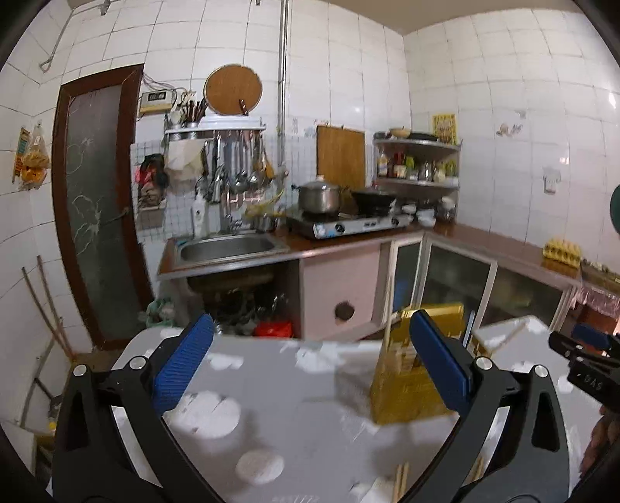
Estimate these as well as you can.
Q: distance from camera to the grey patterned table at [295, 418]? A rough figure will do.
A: Roughly 1 foot.
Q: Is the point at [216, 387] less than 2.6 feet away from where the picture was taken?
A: Yes.
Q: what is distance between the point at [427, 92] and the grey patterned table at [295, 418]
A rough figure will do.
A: Roughly 8 feet.
